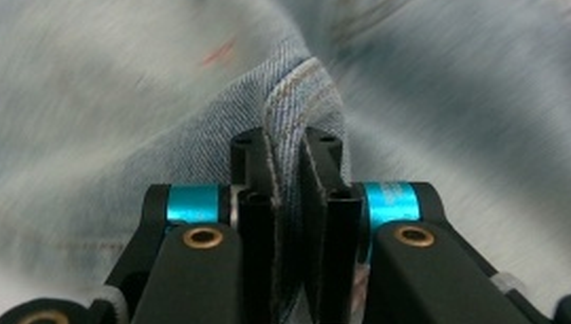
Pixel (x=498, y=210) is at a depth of 17.0 cm.
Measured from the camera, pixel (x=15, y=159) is 16.3 cm away.
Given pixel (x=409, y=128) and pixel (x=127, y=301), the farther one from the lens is pixel (x=409, y=128).
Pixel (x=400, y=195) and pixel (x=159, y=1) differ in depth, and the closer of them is pixel (x=400, y=195).
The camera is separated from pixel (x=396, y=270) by 6.9 cm.
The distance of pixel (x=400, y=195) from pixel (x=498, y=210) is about 9.7 cm.
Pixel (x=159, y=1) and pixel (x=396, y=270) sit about 17.0 cm from each other.
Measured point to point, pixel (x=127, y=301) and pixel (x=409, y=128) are 14.1 cm apart.
